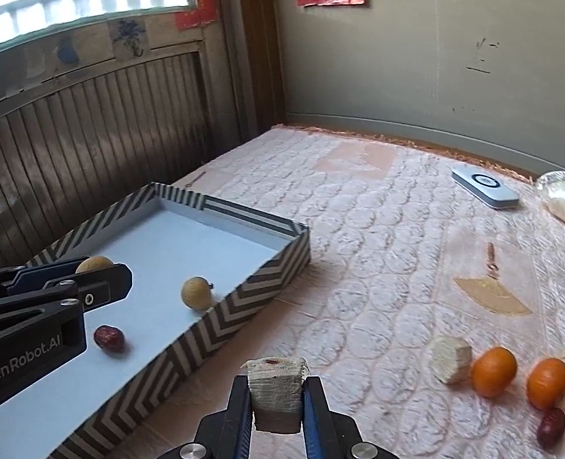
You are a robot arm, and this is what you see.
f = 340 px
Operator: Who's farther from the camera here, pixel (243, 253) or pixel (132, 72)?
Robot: Pixel (132, 72) is the farther one.
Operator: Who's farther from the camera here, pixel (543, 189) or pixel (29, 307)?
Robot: Pixel (543, 189) is the farther one.
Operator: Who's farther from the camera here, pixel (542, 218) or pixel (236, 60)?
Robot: Pixel (236, 60) is the farther one.
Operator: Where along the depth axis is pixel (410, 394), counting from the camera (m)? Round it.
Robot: Estimated at 0.17 m.
